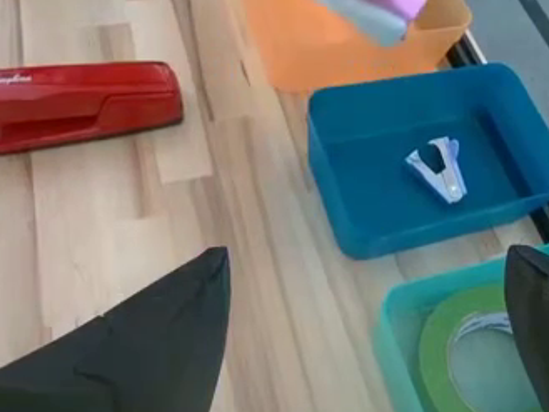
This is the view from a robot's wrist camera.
distance camera the stapler remover near (434, 179)
Measure in inches.
17.4 inches
What's the depth to the green tape roll near (463, 349) in inches?
15.4 inches
Estimate the distance from the camera to the spot at (264, 309). Measure in inches.
15.7 inches
Depth of the spot at (264, 247) from the viewer in inches?
16.6 inches
How far away from the viewer does the spot at (317, 145) sit in inches?
15.7 inches
Give the depth of the spot at (516, 299) relative to the camera. Measure in inches.
3.9 inches
